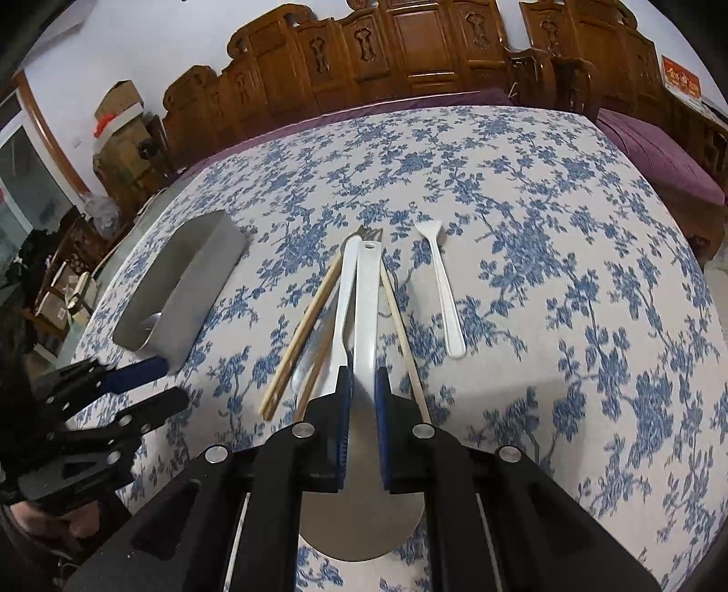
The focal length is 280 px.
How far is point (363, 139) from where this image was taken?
0.444m

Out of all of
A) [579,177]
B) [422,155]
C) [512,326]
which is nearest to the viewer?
[512,326]

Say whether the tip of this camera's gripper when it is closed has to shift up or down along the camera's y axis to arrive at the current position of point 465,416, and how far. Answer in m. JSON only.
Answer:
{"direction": "down", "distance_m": 0.032}

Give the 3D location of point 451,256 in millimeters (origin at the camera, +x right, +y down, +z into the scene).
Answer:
(77, -44, 232)

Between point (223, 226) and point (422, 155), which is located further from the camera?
point (422, 155)

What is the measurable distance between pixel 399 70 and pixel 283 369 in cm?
124.4

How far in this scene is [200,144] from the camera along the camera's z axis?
4.491ft

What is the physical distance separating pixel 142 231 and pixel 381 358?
0.856m

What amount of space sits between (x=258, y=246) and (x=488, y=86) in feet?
3.699

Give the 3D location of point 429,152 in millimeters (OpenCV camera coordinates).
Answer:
(96, -223, 352)

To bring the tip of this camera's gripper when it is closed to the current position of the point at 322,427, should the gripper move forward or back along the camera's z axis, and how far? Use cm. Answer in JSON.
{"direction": "back", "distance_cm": 4.5}

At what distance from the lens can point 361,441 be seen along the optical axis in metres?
0.116

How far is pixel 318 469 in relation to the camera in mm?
68

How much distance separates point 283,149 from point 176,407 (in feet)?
1.945

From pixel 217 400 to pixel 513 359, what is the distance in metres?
0.241

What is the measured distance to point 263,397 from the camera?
0.662 feet

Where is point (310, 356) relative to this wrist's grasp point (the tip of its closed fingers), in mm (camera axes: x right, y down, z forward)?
(-41, 2, 84)

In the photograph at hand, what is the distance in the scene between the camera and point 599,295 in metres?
0.166

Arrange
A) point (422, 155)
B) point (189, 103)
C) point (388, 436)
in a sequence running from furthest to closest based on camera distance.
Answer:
1. point (189, 103)
2. point (422, 155)
3. point (388, 436)

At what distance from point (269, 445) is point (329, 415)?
2.4 cm

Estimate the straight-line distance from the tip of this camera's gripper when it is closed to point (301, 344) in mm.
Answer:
105

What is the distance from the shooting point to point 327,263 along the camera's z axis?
272 mm

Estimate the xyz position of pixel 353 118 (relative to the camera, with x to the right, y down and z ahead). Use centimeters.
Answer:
(-3.5, -71.9, 89.2)

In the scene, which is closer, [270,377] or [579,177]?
[270,377]

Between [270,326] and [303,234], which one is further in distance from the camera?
[303,234]

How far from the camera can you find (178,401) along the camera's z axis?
5.66 inches

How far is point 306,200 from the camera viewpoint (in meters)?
0.362
